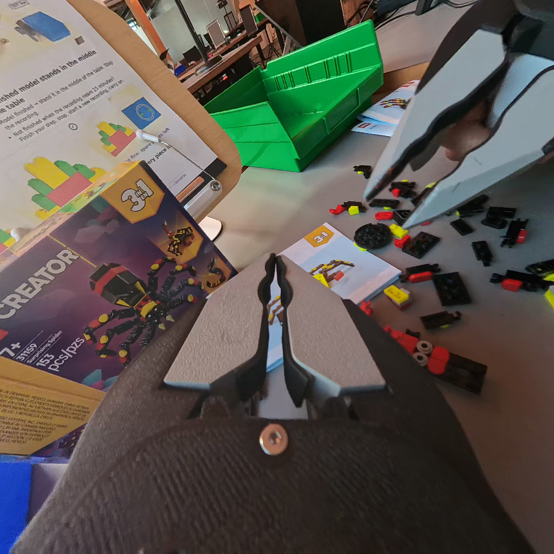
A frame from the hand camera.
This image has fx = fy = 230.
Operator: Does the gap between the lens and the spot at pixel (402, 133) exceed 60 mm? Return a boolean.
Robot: true
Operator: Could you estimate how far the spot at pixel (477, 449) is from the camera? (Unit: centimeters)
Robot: approximately 11.3 cm
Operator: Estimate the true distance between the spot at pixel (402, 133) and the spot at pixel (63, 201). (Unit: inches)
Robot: approximately 11.2 in
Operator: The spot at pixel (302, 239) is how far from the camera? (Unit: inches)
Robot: approximately 10.0 in
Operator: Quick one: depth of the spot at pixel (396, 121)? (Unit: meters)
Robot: approximately 0.325 m
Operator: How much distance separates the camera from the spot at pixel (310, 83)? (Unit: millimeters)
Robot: approximately 444 mm
